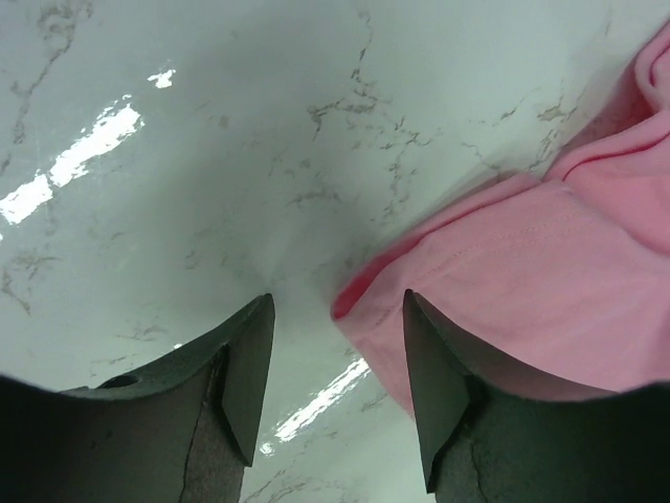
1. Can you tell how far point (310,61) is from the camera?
13.2 centimeters
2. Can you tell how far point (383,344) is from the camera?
16.9 centimeters
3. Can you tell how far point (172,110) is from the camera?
12.4 centimeters
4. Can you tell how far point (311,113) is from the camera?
13.7 centimeters
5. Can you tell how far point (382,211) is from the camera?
15.6 centimeters
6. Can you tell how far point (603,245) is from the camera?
18.9 centimeters
